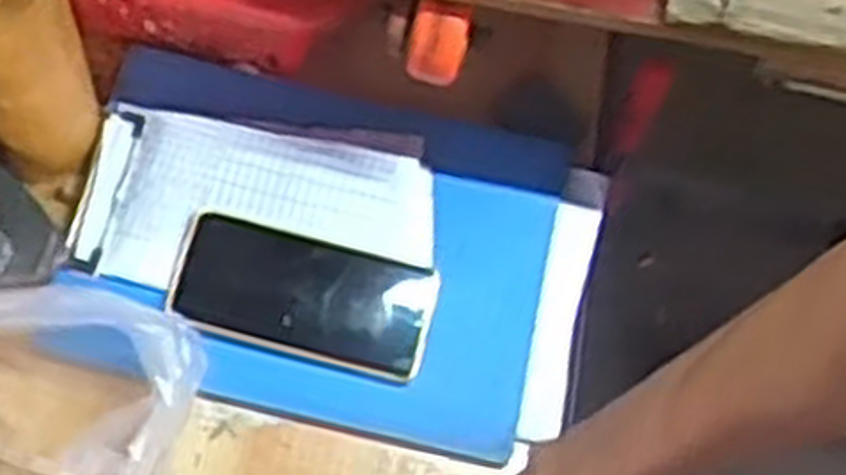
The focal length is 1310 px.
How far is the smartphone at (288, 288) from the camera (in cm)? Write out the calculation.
Edge pixels: (178, 264), (426, 332)
True size across the view: about 16.9 cm
Size in pixels = sqrt((426 - 178)^2 + (332 - 264)^2) = 257 px
Distance from the camera = focal length * true size / size in pixels = 1310 * 16.9 / 257 = 86.1 cm
